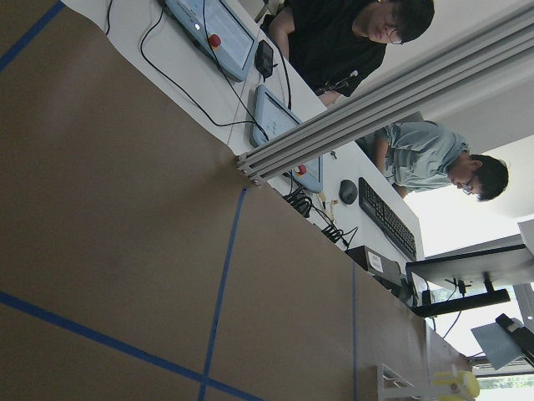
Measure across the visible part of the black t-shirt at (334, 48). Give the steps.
True size ≈ 41.7 cm
Endpoints: (289, 48), (385, 48)
Size in the image = 385 − 289 = 96 px
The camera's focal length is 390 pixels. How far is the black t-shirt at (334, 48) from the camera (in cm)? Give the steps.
Depth = focal length × true size / size in the image = 390 × 41.7 / 96 = 169.4 cm
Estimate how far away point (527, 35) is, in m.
0.476
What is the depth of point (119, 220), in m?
0.510
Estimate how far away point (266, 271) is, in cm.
70.8
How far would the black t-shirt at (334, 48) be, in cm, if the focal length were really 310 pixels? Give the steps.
Depth = focal length × true size / size in the image = 310 × 41.7 / 96 = 134.7 cm
